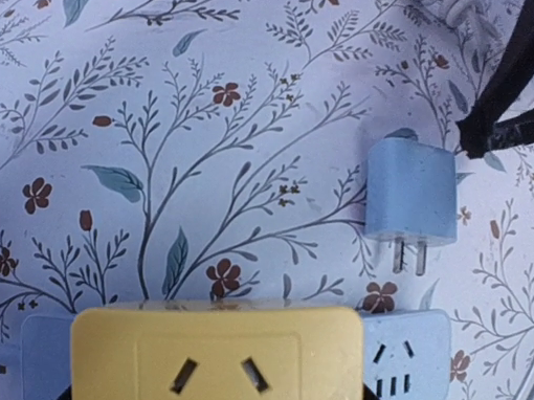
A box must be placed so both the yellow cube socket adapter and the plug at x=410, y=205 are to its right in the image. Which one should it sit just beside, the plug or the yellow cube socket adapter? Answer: The yellow cube socket adapter
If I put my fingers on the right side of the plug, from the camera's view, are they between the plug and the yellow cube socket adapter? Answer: No
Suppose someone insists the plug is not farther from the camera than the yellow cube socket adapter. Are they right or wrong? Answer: Wrong
